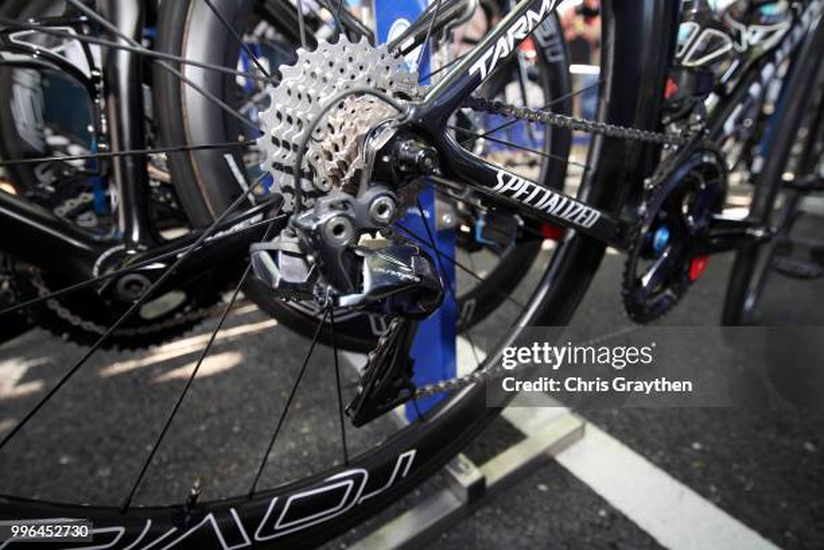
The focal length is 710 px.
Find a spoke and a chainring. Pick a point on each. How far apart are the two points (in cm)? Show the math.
Spoke: at (187, 387), depth ~ 49.5 cm
Chainring: at (107, 312), depth ~ 65.2 cm
Gap in the image plane ~ 13.2 cm
Depth gap = 65.2 - 49.5 = 15.7 cm
Distance = sqrt(gap in the image plane**2 + depth gap**2) = sqrt(13.2**2 + 15.7**2) = 20.5 cm
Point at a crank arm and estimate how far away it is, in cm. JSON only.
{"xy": [209, 250], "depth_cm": 53.7}
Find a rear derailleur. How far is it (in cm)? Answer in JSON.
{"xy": [358, 283], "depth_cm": 44.4}
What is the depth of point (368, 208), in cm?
44.6
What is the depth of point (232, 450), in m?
0.764
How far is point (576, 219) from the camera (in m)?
0.607
